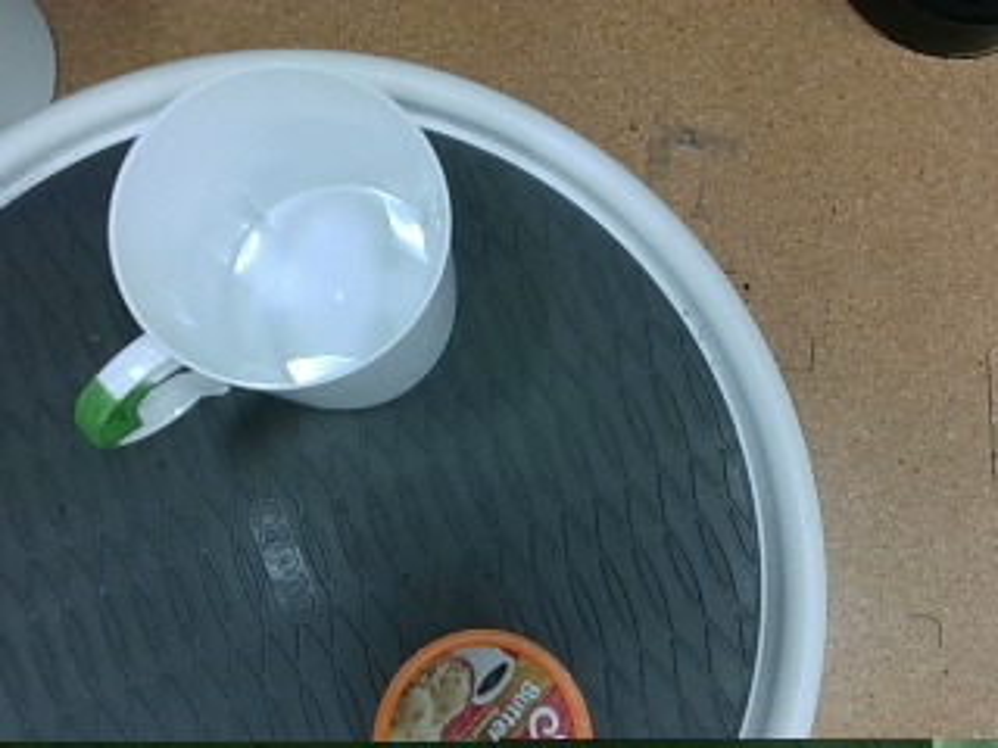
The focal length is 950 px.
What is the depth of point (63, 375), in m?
0.280
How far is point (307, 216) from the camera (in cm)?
27.4
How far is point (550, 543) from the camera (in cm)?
27.3
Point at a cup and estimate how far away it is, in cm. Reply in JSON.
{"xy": [279, 229], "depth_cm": 27.3}
